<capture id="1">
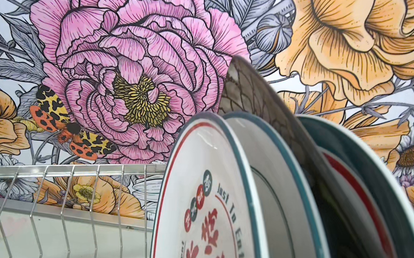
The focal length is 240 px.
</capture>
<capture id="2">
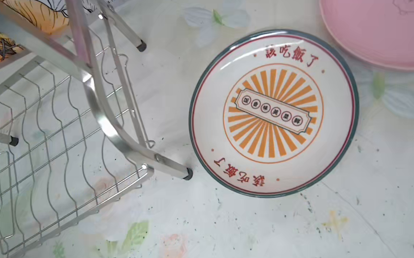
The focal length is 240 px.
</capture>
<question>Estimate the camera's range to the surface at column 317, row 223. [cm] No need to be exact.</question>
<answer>26cm.</answer>
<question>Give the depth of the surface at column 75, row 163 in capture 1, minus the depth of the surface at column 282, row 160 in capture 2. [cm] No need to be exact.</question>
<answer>23cm.</answer>
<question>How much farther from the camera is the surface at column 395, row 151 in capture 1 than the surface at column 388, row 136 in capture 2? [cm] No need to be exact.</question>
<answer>18cm.</answer>
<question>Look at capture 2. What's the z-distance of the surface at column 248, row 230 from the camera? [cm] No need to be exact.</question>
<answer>28cm.</answer>
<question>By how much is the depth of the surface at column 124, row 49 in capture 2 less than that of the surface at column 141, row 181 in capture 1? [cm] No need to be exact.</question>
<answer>9cm.</answer>
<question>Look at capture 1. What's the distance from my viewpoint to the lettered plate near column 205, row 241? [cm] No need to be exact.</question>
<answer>14cm.</answer>
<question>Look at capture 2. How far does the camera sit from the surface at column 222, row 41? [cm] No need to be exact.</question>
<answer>37cm.</answer>
